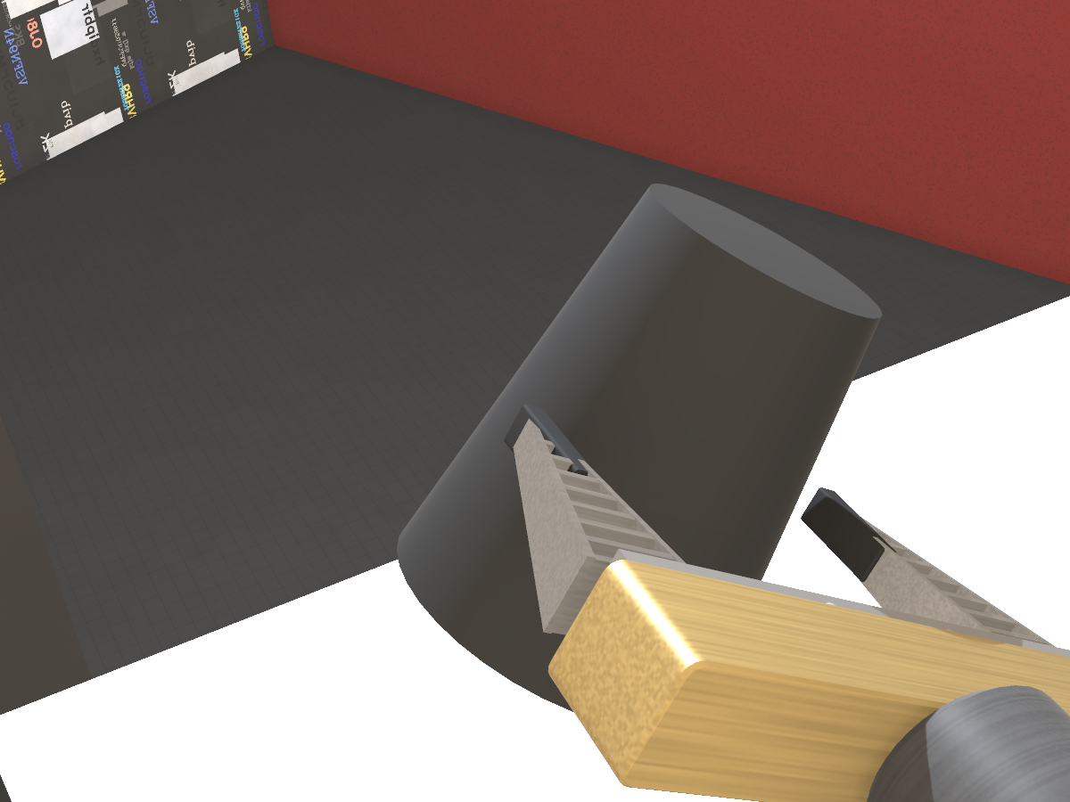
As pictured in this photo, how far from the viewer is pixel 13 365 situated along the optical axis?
2412 mm

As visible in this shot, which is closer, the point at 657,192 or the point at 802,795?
the point at 802,795

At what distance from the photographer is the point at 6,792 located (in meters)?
0.49

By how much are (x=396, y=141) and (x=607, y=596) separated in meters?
2.74

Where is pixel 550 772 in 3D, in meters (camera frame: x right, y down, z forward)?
(0.006, 0.154, 0.647)

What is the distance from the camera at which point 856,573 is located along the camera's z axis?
0.36m

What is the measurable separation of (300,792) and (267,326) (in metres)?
1.85

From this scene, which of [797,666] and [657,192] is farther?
[657,192]

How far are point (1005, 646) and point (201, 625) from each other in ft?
5.60

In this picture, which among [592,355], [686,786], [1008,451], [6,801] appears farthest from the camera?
[1008,451]

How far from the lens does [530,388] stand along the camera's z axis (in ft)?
1.14

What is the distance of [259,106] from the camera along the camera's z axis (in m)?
3.09

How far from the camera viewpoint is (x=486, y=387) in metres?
2.28

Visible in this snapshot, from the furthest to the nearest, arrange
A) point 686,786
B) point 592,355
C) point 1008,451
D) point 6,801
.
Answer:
1. point 1008,451
2. point 6,801
3. point 592,355
4. point 686,786

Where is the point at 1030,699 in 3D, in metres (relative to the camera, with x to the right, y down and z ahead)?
(0.084, 0.050, 0.264)

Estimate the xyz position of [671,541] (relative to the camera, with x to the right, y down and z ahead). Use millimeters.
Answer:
(29, 30, 333)

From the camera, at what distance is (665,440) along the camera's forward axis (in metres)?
0.33

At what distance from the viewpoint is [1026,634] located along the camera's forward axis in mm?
347

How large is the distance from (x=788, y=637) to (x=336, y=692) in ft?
1.51

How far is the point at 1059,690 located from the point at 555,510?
0.11m

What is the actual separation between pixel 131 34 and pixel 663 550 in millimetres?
2946

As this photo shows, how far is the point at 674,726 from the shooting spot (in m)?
0.24

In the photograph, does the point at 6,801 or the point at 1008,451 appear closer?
the point at 6,801
